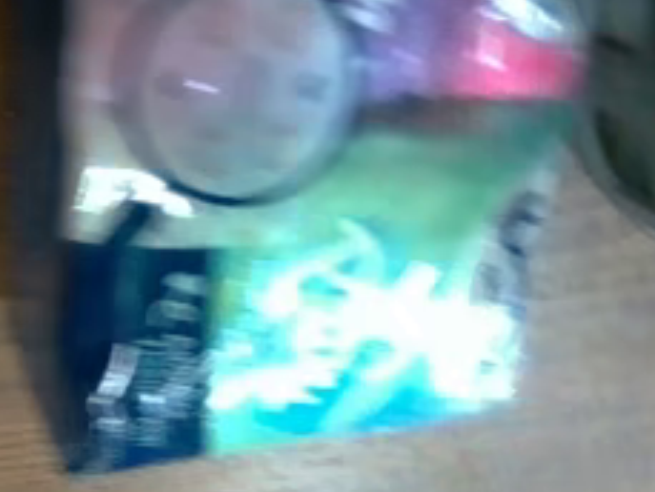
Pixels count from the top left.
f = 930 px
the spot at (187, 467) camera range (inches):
7.9
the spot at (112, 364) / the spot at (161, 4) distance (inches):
1.8
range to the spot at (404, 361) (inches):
5.2
